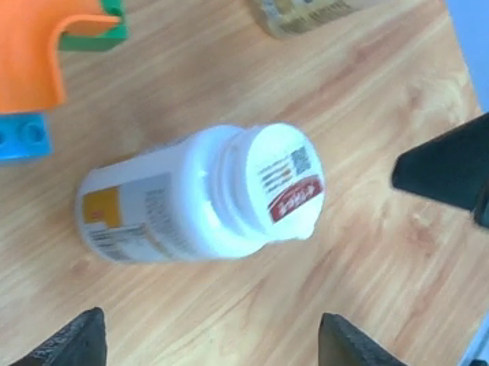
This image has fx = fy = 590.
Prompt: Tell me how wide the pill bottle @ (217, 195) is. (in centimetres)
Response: 4.5

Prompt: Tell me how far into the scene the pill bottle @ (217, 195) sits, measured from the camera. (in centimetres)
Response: 20.2

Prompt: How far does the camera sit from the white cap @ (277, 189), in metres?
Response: 0.199

